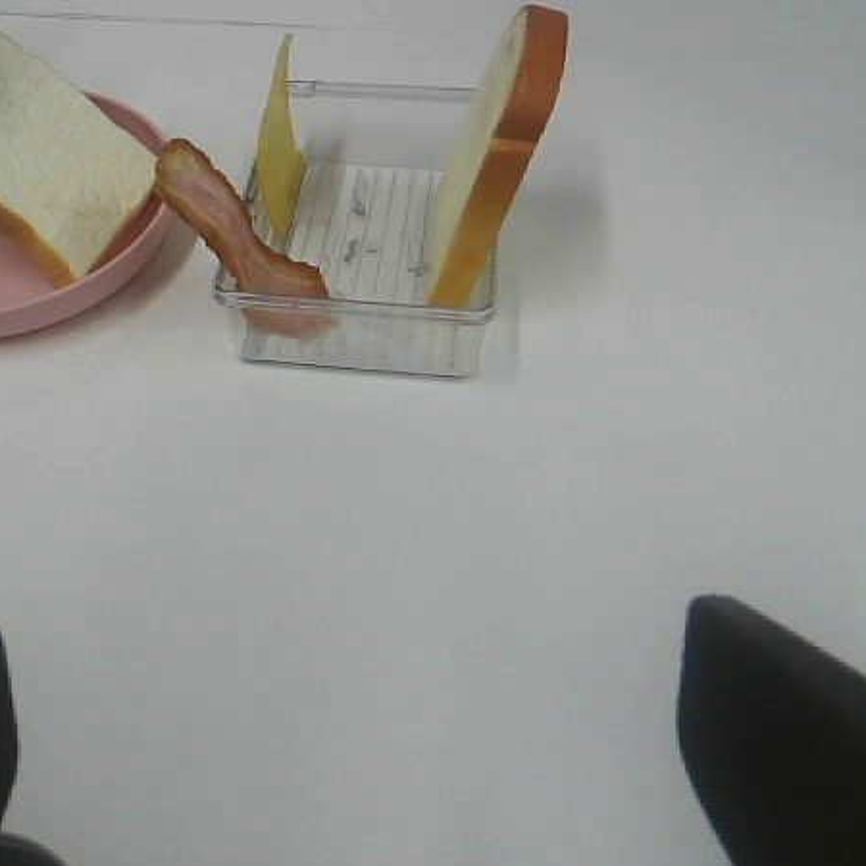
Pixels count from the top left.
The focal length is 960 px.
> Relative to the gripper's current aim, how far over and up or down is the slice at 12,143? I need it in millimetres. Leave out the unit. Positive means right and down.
-155, -31
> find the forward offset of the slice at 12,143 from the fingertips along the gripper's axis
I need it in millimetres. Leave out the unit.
420
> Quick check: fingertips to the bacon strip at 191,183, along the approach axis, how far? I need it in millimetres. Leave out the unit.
349
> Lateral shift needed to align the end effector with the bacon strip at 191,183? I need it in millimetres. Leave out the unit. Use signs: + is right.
-56
